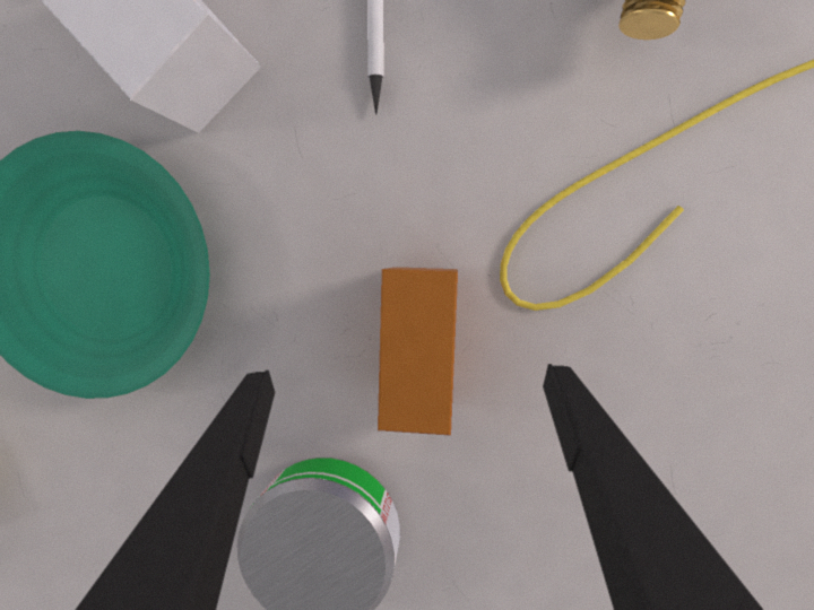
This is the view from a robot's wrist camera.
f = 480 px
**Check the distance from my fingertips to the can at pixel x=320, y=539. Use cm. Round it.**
18

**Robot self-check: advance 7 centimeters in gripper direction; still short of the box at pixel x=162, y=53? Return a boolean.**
True

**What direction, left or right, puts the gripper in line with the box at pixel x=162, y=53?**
left

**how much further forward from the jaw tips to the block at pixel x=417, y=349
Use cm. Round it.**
8

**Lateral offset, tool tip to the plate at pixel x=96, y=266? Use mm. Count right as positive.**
-178

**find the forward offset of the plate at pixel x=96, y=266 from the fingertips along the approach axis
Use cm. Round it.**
16

